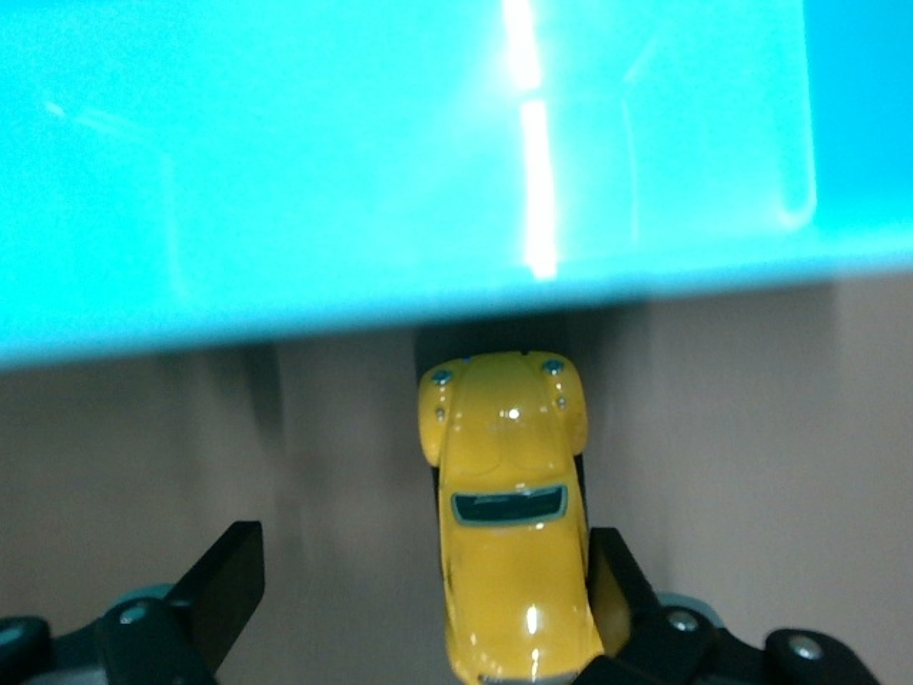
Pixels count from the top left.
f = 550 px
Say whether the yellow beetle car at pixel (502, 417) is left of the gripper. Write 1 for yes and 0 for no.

0

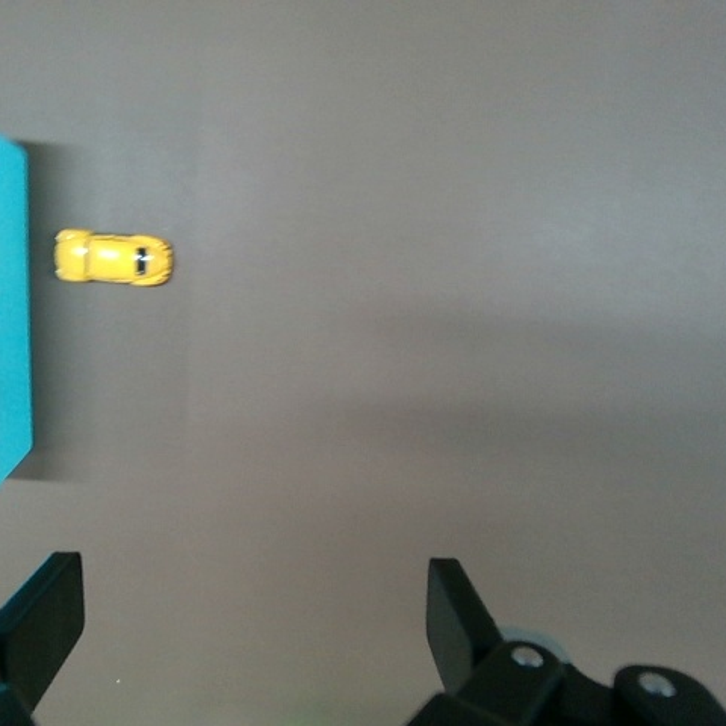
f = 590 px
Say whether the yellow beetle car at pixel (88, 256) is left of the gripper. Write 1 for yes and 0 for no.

1

